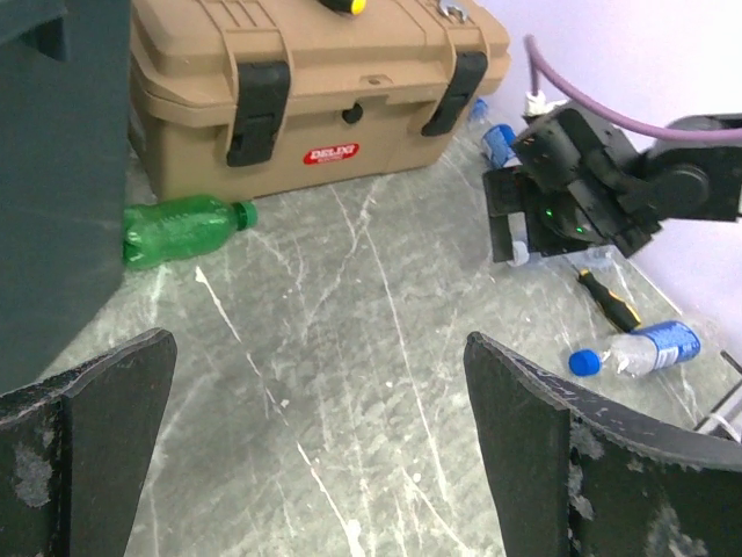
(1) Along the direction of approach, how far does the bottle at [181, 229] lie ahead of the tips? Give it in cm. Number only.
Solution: 27.6
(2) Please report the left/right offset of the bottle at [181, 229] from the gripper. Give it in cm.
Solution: left: 15.4
